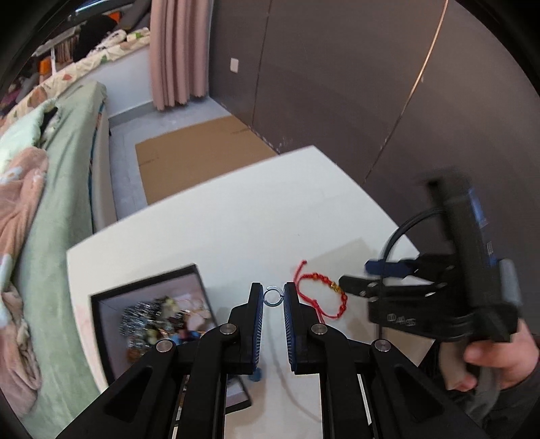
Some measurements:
Operator: Which is closest to the camera between the point at (187, 179) and the point at (348, 313)?
Robot: point at (348, 313)
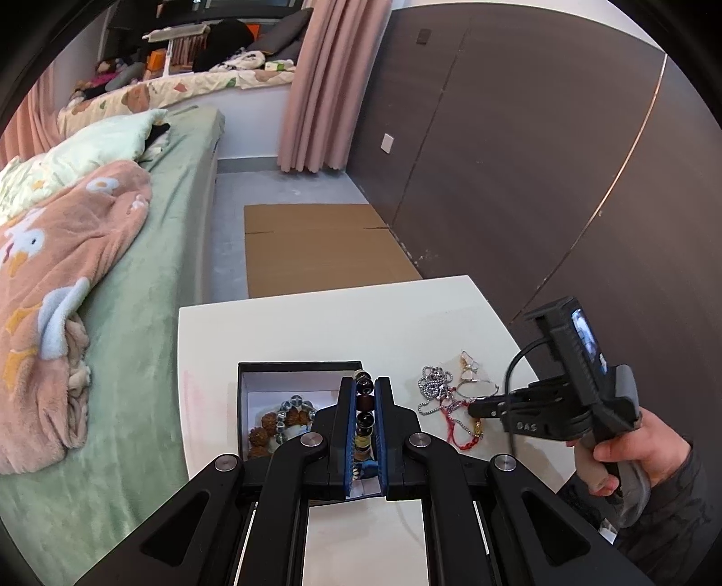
Operator: Which is closest to the camera between the point at (337, 127) and the point at (245, 490)?
Robot: point at (245, 490)
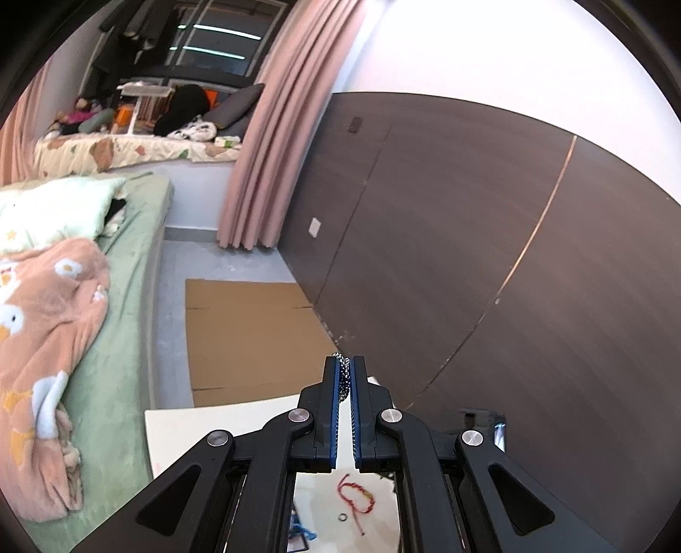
Operator: Which is closest to the camera between the point at (442, 177) and the point at (538, 374)?
Robot: point at (538, 374)
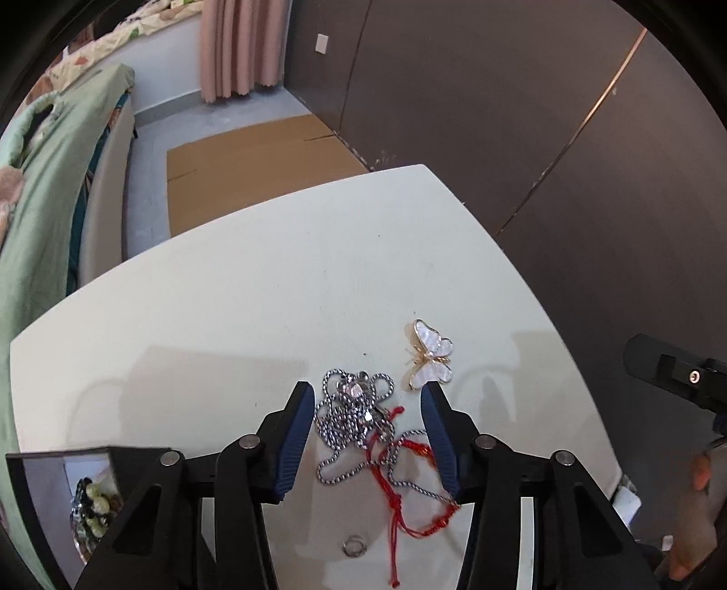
Operator: Which is closest to the camera between the point at (506, 191) and the point at (332, 258)?
Robot: point at (332, 258)
